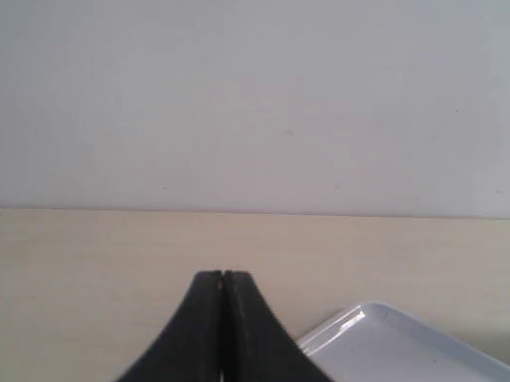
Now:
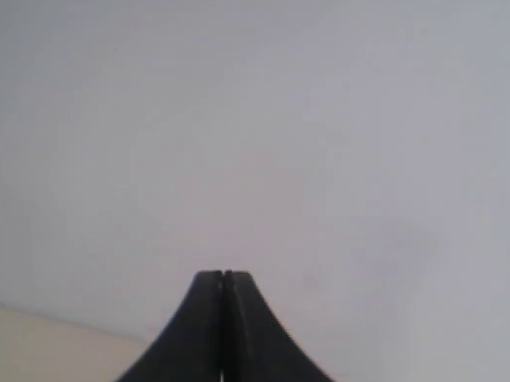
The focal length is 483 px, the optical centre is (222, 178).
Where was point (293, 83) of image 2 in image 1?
out of view
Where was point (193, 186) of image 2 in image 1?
[235, 41]
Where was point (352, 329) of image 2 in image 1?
[438, 152]
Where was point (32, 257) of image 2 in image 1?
[100, 153]
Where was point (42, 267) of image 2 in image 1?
[112, 161]
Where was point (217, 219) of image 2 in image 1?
[269, 71]
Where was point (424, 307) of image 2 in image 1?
out of view
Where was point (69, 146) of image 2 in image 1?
[97, 32]
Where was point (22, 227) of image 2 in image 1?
[80, 127]
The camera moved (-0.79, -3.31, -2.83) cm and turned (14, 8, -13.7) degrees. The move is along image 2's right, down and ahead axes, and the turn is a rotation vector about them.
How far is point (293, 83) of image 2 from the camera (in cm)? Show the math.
Match in image 1: out of view, so can't triangulate
Depth by eye ≈ 62.8 cm
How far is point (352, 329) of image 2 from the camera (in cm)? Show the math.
Match in image 1: (438, 152)
Lens distortion: small
With the camera's turn undone = (438, 152) rotated by (-14, -8, 13.7) degrees = (353, 312)
Disparity in y = 312 - 329 = -17 px
Pixels from centre = 312 - 178 = 134 px
Depth = (focal length × move down - pixels from centre × move ahead) / disparity = (483 × (-3.31) - 134 × (-2.83)) / (-17) = (-1598.73 - (-379.22)) / (-17) = -1219.51 / (-17) = 71.7 cm
